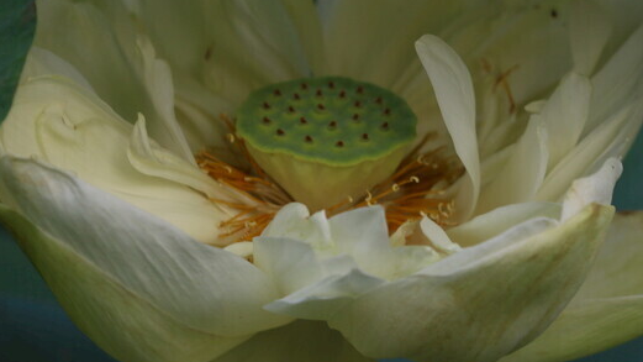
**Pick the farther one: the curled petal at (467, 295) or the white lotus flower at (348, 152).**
My answer is the white lotus flower.

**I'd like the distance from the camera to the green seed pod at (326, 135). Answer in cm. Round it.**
It's roughly 42 cm from the lens.

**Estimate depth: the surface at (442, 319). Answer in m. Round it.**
Somewhere near 0.37 m.

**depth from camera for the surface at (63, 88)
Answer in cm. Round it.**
39 cm or so.

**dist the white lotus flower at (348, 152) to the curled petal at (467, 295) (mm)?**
~67 mm

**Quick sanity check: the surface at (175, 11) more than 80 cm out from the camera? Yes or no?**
No

